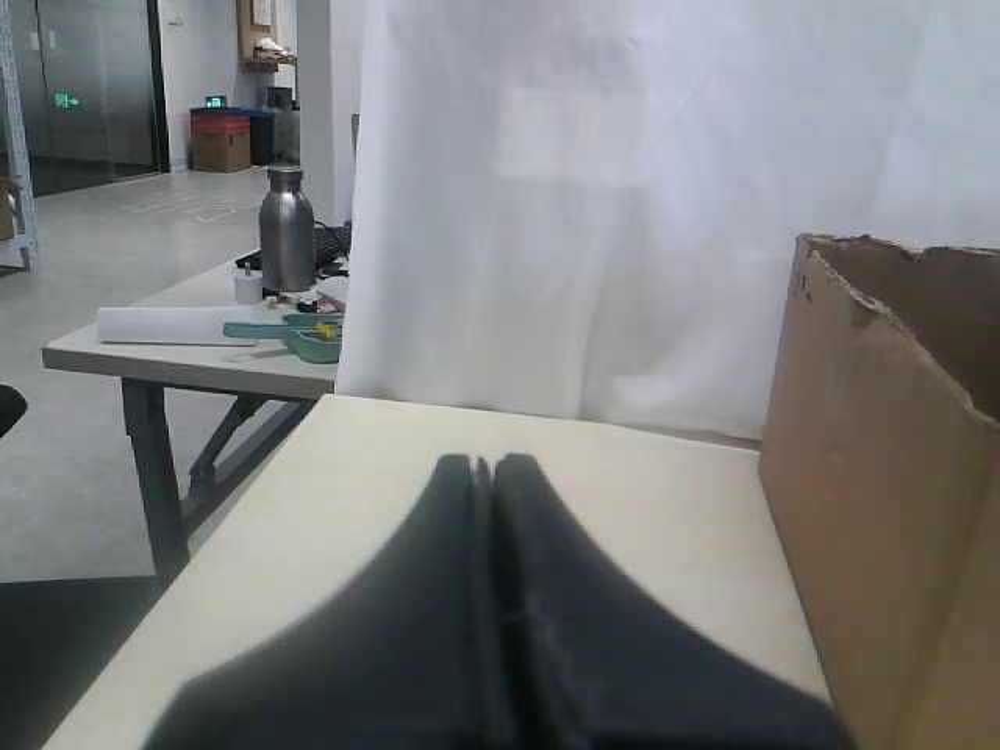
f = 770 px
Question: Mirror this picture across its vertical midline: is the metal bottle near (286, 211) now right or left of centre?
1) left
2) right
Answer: 2) right

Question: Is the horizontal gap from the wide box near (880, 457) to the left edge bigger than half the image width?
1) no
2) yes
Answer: 2) yes

